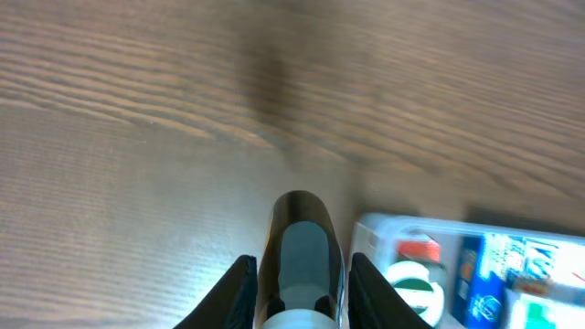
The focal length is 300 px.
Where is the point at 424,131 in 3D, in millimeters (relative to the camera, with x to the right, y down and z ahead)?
(140, -37, 320)

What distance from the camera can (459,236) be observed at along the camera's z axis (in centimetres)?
32.4

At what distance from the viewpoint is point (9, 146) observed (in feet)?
0.879

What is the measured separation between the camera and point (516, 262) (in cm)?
30.1

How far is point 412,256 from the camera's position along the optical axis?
0.259 m

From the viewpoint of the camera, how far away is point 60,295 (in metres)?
0.273

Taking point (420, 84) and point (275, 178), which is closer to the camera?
point (275, 178)

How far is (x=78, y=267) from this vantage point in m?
0.275

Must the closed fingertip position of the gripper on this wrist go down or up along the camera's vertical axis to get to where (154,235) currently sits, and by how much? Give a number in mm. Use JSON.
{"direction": "down", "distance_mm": 34}

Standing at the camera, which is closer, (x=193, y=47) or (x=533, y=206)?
(x=193, y=47)

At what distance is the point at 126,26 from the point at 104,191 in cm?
15.9

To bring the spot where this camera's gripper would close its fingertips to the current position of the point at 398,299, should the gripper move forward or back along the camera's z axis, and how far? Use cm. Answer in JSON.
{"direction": "back", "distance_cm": 3.1}

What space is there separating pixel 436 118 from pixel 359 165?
10.2 centimetres

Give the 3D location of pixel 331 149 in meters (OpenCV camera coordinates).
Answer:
(0.037, -0.016, 0.307)

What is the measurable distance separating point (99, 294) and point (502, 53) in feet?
1.612

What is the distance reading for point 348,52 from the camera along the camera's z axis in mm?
310

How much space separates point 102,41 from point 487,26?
0.405 m

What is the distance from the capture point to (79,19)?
27.6 cm

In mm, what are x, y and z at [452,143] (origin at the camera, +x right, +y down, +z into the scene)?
(172, -23, 325)

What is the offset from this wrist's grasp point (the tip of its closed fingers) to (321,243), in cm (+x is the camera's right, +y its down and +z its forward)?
(1.0, -0.7, 0.8)

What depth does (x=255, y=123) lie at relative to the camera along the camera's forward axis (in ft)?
0.974

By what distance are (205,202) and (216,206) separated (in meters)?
0.011

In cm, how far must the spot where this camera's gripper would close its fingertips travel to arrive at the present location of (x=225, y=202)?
20.9

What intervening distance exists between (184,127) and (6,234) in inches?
7.27
